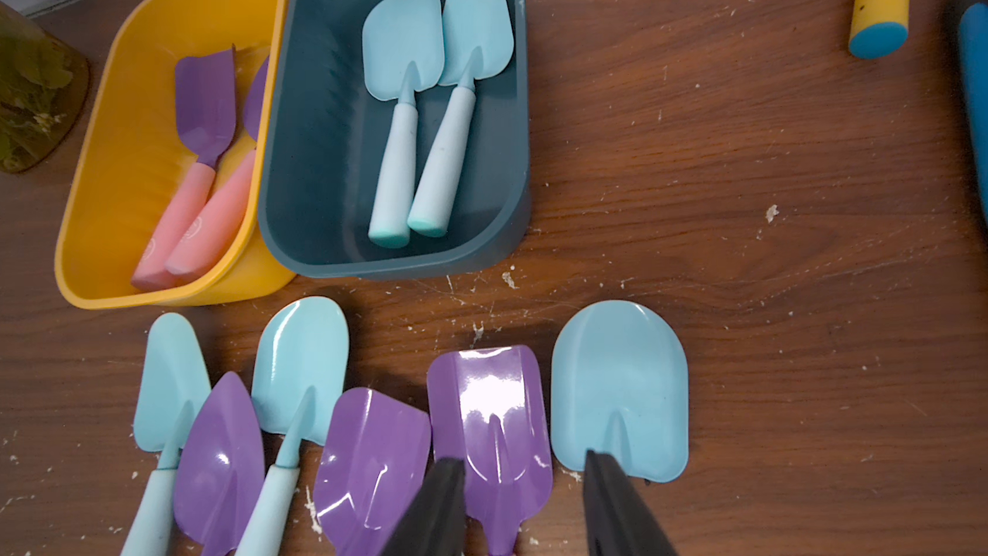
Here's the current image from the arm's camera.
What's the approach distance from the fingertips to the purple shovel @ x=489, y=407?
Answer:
10.4 cm.
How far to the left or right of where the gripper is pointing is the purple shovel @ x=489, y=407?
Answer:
Left: 1.5 cm.
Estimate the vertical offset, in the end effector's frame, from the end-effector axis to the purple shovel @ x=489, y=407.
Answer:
Down: 8.6 cm.
